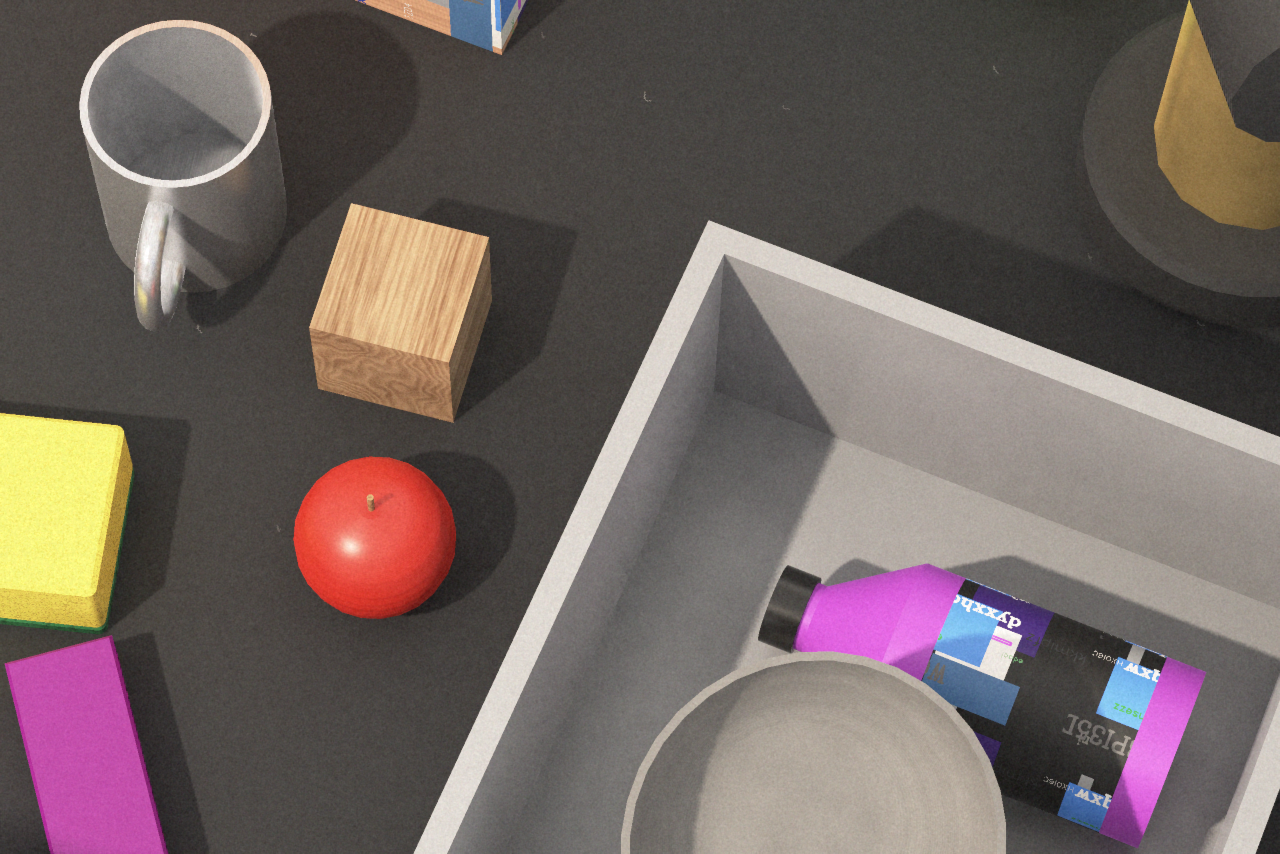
the mug how wide
I need it in centimetres. Return JSON. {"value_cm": 7}
How long is the mug? I need it in centimetres. Return JSON. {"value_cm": 11}
Depth reading at the mug? I need it in centimetres. Return JSON. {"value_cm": 155}
Please tell me the depth of the cube at (x=401, y=312) as seen from the camera. I need it in centimetres. Return JSON. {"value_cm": 146}
